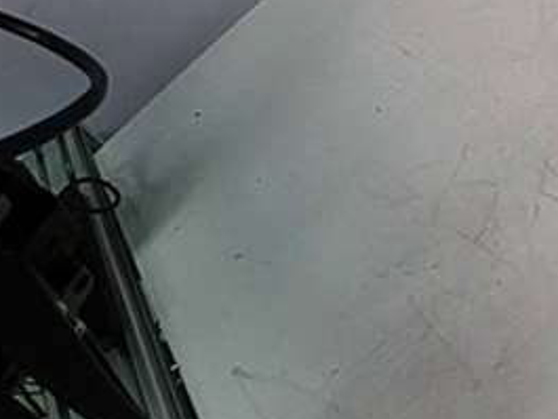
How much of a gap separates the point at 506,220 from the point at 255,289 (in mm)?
160

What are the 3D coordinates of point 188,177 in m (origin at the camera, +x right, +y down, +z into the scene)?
(-0.070, -0.025, 0.562)

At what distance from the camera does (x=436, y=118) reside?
0.44 m

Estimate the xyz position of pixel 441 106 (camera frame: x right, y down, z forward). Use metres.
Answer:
(0.102, -0.065, 0.447)

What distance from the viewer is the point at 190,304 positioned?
0.47 meters

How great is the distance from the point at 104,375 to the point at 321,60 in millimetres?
410

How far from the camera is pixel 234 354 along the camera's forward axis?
42.4 centimetres

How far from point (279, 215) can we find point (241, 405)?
13.3cm

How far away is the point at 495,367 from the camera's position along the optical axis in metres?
0.33

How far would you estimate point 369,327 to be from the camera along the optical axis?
0.38 m

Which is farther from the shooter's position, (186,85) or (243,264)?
(186,85)

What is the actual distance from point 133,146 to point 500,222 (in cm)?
37.1

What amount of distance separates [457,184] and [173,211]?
232 mm

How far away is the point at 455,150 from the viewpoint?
0.42 metres

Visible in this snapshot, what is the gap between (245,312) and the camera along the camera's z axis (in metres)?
0.44

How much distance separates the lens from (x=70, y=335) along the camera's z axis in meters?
0.18

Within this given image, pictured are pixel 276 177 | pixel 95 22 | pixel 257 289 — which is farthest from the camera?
pixel 95 22

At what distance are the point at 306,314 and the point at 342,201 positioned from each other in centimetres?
7.9

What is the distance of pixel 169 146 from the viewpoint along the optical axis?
1.984 ft

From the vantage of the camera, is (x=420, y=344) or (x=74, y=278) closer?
(x=74, y=278)

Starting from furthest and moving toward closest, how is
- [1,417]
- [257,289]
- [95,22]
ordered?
1. [95,22]
2. [257,289]
3. [1,417]

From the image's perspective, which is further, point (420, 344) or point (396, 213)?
point (396, 213)

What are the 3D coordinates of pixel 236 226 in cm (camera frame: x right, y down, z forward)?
(-2.9, 1.1, 49.3)
